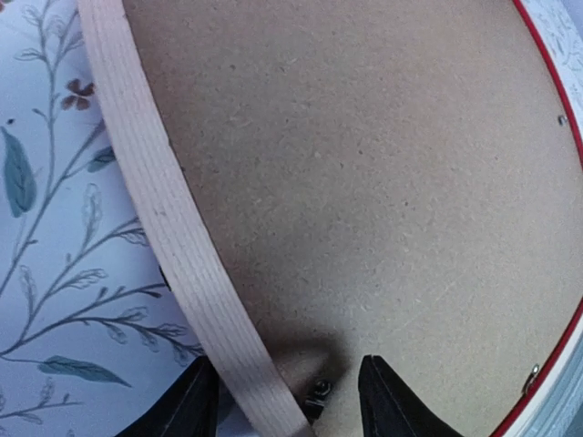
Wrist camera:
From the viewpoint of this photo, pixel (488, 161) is 14.7 centimeters away.
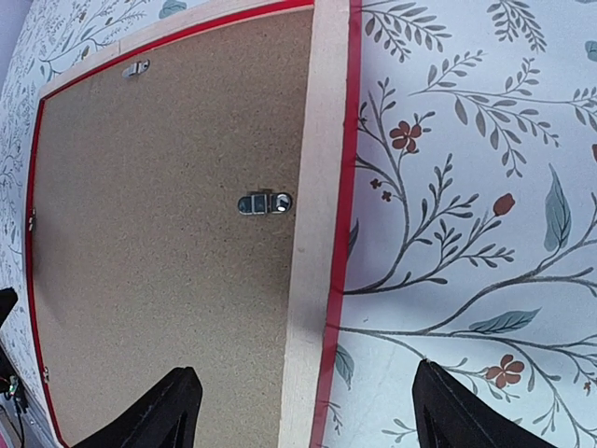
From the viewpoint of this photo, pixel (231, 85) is 14.3 centimeters away.
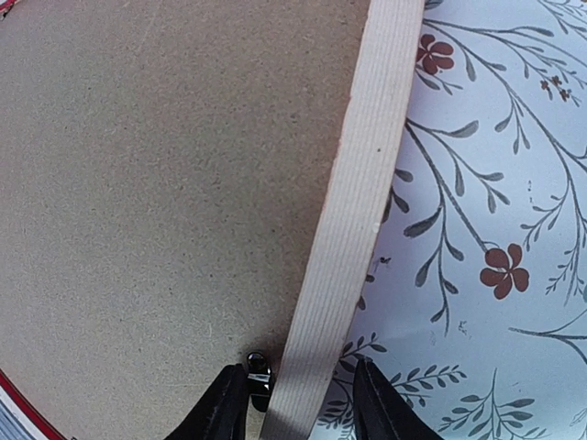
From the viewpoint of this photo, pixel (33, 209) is 12.2 centimeters away.
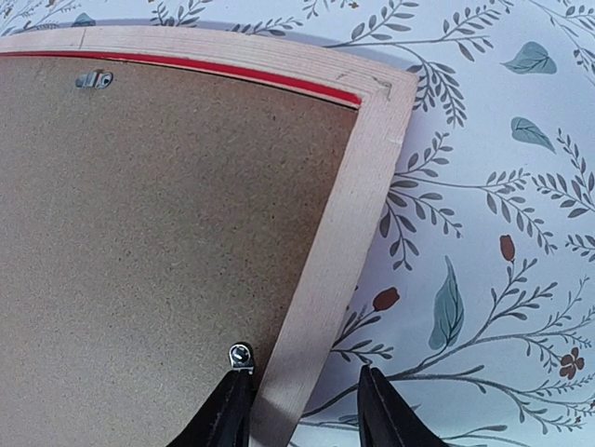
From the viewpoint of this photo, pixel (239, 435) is 8.2 centimeters away.
